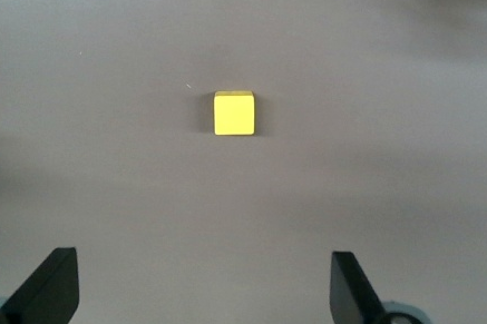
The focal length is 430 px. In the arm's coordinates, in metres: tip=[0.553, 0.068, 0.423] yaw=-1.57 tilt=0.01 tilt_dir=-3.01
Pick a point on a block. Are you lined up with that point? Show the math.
Block: pixel (234, 114)
Where the gripper would land: (224, 114)
Gap right in the picture ≈ 0.012 m
Gap up in the picture ≈ 0.001 m
Picture right, in the arm's axes = (cos(yaw), sin(yaw)) = (cos(-1.57), sin(-1.57)) = (0.001, -1.000)
Picture up, in the arm's axes = (-sin(yaw), cos(yaw)) = (1.000, 0.001)
Move = gap right × picture right + gap up × picture up = 0.012 × (0.001, -1.000) + 0.001 × (1.000, 0.001) = (0.001, -0.012) m
Target = tip + move = (0.553, 0.068) + (0.001, -0.012) = (0.554, 0.056) m
Length of the move = √(0.001² + (-0.012)²) = 0.012 m
Lined up (within 0.02 m)? 0.012 < 0.02, so yes
